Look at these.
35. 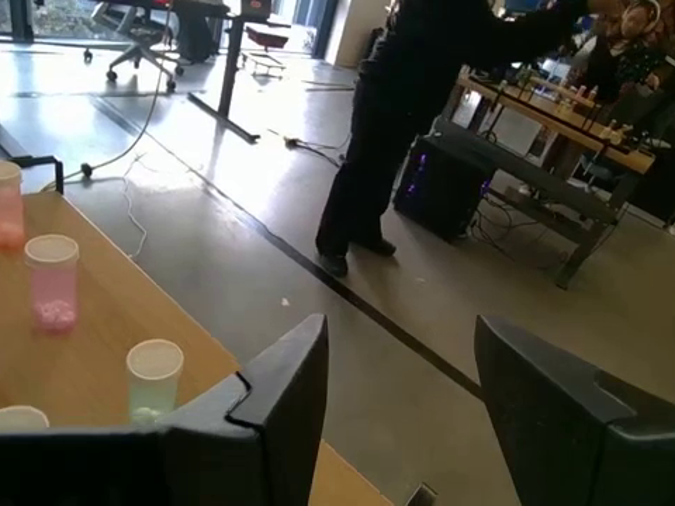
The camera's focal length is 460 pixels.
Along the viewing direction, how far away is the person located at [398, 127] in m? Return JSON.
{"result_m": 1.66}
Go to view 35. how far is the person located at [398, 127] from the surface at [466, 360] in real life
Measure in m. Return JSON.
{"result_m": 1.01}
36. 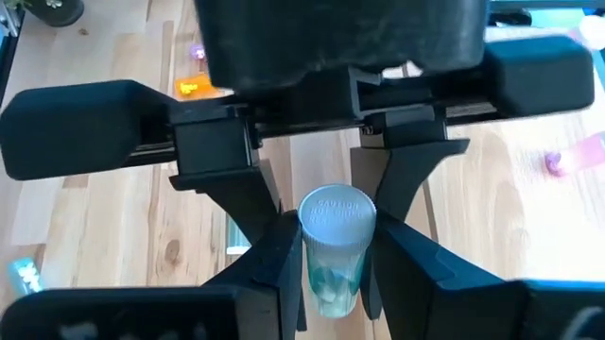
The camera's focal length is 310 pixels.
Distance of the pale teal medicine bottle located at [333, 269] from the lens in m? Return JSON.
{"result_m": 0.10}
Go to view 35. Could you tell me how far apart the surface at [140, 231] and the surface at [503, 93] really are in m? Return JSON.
{"result_m": 2.09}
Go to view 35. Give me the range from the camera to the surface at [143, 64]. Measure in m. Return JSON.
{"result_m": 3.63}
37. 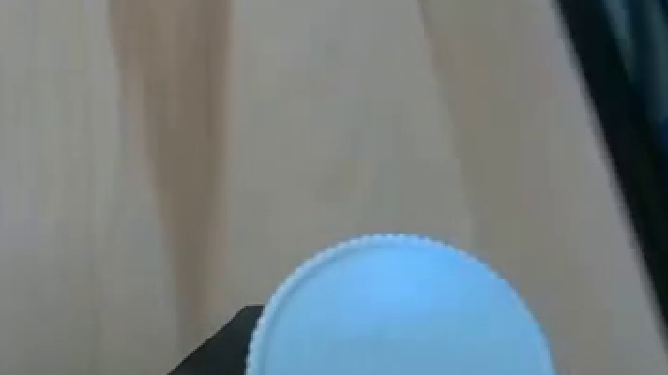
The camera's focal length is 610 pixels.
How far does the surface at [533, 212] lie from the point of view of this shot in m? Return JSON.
{"result_m": 0.17}
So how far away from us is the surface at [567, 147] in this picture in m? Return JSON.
{"result_m": 0.18}
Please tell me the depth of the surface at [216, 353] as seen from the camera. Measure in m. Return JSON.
{"result_m": 0.08}
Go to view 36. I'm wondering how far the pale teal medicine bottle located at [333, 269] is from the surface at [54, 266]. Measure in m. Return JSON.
{"result_m": 0.42}
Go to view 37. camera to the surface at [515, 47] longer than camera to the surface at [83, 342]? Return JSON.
{"result": true}
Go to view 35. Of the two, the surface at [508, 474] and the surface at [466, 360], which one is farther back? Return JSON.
{"result": "surface at [466, 360]"}
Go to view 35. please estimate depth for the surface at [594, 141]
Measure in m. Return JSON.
{"result_m": 2.34}
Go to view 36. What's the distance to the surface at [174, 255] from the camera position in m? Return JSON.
{"result_m": 0.38}
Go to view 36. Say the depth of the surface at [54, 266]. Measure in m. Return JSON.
{"result_m": 0.37}
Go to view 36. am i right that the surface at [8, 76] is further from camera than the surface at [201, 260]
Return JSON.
{"result": true}
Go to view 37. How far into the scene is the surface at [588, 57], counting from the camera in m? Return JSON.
{"result_m": 0.19}
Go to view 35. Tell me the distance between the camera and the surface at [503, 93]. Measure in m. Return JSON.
{"result_m": 2.60}
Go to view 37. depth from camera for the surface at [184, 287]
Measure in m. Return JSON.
{"result_m": 0.12}
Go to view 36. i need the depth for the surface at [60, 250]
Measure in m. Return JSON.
{"result_m": 0.37}
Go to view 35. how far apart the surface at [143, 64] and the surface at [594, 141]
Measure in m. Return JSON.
{"result_m": 3.26}
